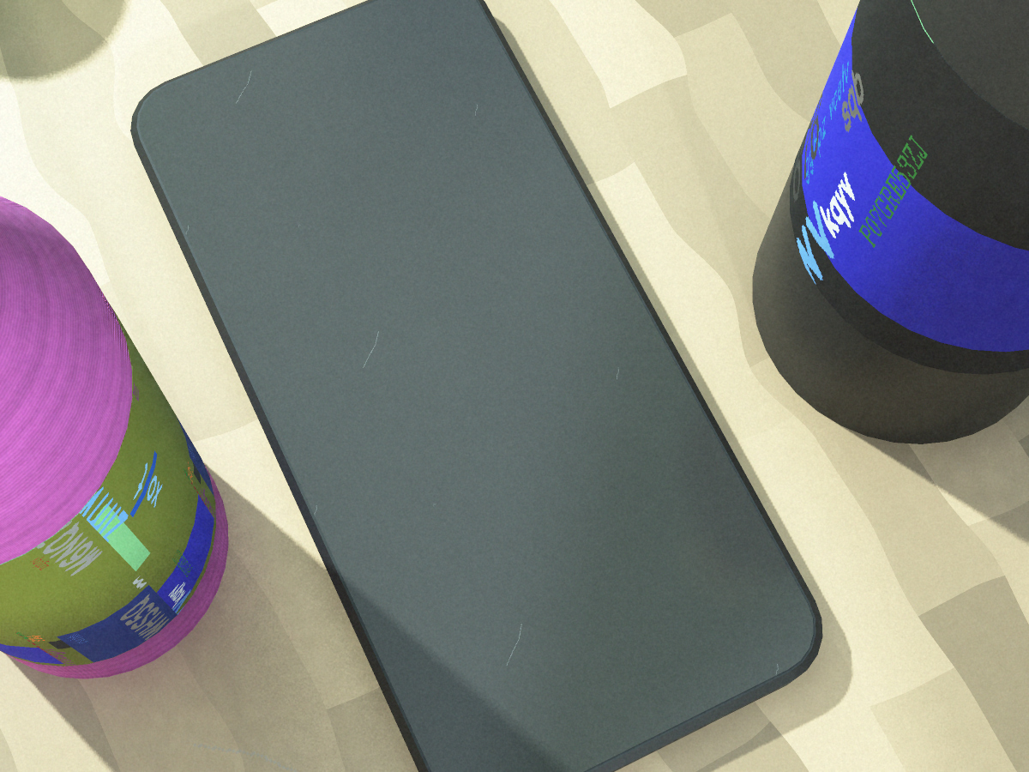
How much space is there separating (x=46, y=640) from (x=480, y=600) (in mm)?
75

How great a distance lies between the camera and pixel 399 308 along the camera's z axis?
29.7cm

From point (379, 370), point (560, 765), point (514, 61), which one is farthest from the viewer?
point (514, 61)

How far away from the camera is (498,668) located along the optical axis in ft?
0.903

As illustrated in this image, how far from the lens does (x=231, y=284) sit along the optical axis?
0.298 meters

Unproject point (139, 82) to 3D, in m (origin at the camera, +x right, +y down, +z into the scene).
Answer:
(-0.077, -0.062, 0.321)

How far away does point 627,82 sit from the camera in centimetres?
32.3

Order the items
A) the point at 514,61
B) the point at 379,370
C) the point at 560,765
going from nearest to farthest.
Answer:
the point at 560,765, the point at 379,370, the point at 514,61

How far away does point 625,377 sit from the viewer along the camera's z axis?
11.55 inches

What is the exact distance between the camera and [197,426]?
297mm

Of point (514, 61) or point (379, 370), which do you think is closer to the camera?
point (379, 370)

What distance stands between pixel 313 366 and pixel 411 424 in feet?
0.071

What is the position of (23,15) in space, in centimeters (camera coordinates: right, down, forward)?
(-10.2, -7.7, 32.6)

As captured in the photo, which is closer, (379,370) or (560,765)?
(560,765)

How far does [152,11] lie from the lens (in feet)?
1.071

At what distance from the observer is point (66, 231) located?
12.20 inches

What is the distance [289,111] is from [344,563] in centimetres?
9.2

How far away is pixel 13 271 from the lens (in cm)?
18.2

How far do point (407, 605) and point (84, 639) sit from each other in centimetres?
5.7

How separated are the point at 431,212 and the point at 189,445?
0.073m

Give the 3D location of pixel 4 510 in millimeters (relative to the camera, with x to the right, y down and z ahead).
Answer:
(-61, 15, 189)

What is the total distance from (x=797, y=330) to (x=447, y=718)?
0.305ft
